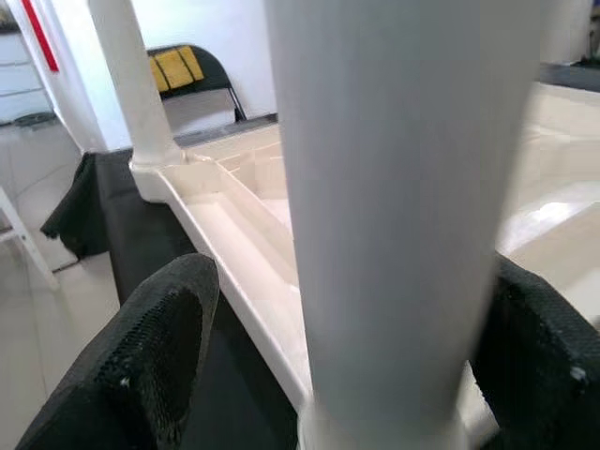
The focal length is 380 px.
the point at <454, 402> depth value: 0.08 m
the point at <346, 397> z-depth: 0.08 m
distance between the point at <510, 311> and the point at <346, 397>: 0.04 m
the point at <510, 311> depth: 0.07 m
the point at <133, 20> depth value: 0.36 m
